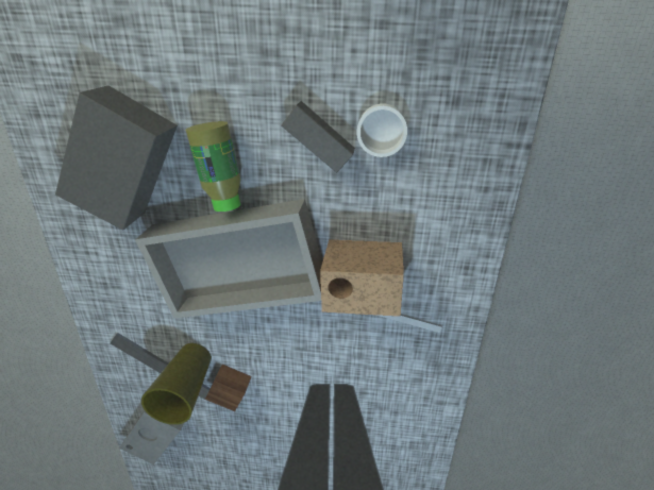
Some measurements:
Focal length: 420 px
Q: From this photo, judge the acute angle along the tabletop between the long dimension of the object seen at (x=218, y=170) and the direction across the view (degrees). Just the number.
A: 83
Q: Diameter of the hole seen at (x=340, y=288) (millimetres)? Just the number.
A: 27
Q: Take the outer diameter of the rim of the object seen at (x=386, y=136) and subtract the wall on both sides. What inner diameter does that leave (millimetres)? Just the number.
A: 44
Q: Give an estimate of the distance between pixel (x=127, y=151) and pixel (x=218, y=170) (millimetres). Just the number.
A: 91
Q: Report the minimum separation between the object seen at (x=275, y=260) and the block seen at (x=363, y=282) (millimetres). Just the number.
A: 4
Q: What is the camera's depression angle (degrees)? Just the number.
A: 61
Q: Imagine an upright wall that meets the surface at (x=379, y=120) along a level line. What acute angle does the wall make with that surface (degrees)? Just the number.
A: 90
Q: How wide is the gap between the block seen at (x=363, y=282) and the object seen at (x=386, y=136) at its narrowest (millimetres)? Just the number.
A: 107
